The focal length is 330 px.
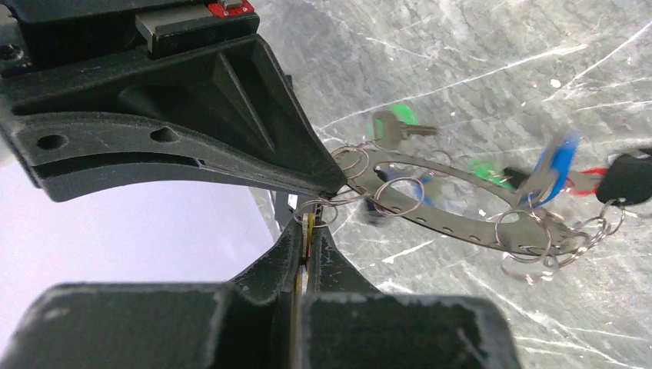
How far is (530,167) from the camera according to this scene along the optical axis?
0.310 meters

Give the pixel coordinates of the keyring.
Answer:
(461, 224)

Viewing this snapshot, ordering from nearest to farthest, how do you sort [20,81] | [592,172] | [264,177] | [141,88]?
[20,81] → [141,88] → [264,177] → [592,172]

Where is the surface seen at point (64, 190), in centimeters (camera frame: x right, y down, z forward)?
(-10.1, 0.1, 12.8)

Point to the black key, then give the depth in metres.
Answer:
(630, 178), 0.254 metres

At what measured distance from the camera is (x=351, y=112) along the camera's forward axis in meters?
0.457

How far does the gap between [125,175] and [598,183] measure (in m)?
0.339

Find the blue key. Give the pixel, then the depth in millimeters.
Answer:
(555,162), 287 millimeters

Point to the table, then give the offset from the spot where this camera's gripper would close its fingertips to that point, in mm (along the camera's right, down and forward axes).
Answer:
(461,47), offset (142, -156, 178)

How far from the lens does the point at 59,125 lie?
10.1 centimetres

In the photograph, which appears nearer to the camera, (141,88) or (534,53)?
(141,88)

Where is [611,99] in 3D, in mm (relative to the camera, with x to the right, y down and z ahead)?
(223, -68, 256)

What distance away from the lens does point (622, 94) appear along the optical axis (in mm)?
251

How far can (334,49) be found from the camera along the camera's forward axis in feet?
1.475

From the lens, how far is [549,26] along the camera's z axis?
0.891ft

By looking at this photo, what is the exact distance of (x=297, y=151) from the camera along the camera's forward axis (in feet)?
0.498

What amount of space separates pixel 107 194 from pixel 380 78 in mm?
513

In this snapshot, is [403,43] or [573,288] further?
[403,43]

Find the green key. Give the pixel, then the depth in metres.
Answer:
(394, 124), 0.411 metres

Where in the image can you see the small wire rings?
[321, 209]

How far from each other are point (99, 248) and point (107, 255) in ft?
0.055

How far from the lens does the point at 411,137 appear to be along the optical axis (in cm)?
39.7

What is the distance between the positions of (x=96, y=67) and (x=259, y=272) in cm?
9.1
